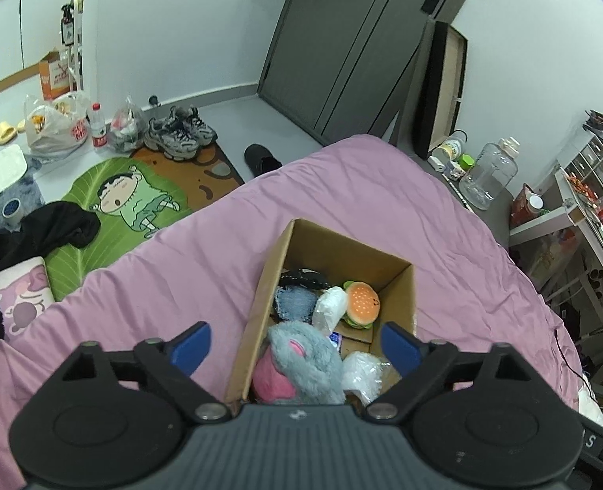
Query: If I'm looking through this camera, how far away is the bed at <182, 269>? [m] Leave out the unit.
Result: 0.326
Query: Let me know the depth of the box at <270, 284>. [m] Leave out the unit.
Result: 0.267
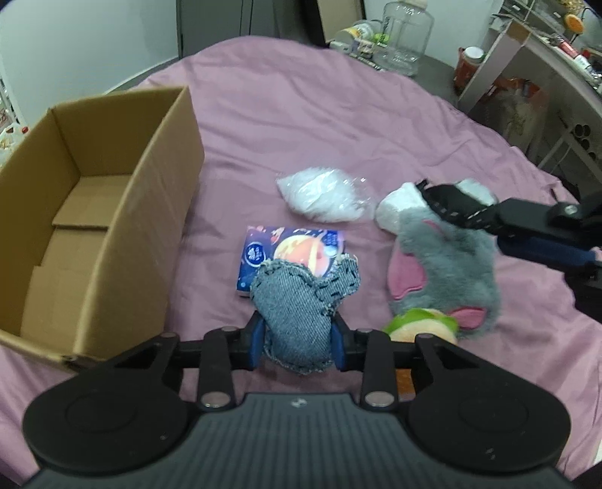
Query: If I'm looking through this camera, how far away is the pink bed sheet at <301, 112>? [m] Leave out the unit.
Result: 0.309
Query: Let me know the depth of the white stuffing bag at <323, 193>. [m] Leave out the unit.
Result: 0.208
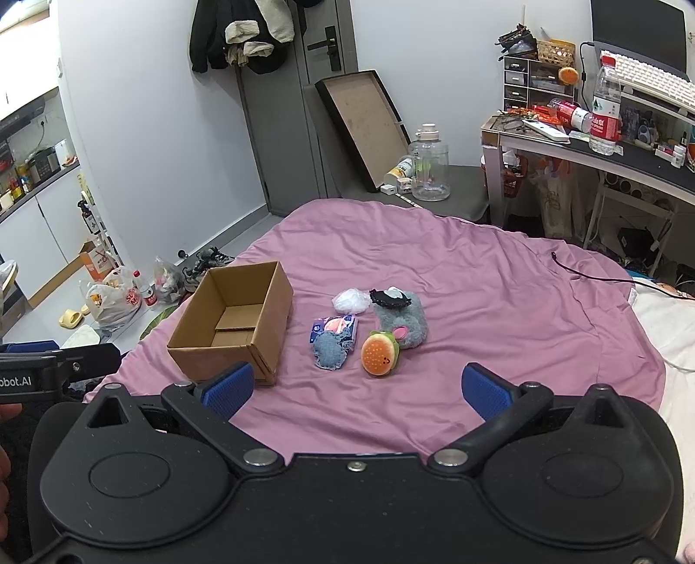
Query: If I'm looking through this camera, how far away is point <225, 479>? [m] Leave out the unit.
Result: 0.047
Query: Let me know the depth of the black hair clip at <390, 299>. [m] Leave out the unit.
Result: 0.438
